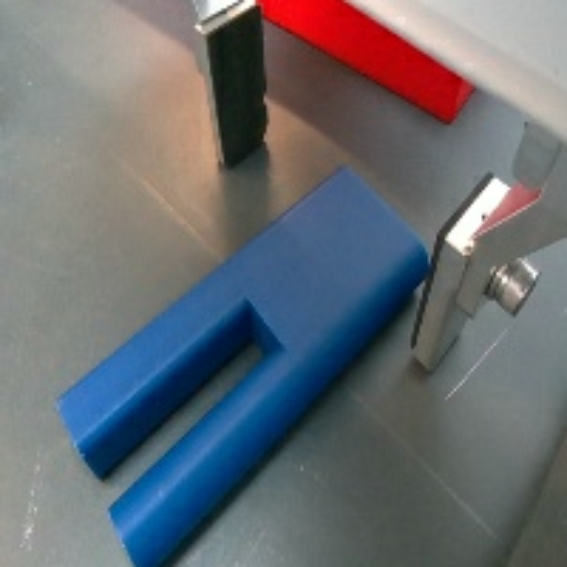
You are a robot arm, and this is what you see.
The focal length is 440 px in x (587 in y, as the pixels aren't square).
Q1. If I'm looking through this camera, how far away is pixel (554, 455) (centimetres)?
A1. About 11.5 centimetres.

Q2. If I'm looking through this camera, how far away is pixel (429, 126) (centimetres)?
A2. About 18.1 centimetres.

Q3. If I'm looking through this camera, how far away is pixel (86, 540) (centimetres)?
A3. About 10.7 centimetres.

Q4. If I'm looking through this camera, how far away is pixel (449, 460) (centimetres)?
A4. About 11.5 centimetres.

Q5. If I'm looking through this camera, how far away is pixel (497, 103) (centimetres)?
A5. About 18.9 centimetres.

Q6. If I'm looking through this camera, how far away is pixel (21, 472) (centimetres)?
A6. About 11.6 centimetres.

